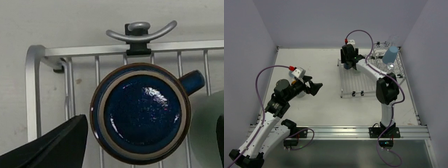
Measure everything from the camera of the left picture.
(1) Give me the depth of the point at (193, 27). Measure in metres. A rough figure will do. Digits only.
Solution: 0.29
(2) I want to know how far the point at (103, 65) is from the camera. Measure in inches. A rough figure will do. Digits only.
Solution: 12
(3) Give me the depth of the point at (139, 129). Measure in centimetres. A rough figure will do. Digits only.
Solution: 16
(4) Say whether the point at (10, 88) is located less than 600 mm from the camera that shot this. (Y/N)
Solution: Y.
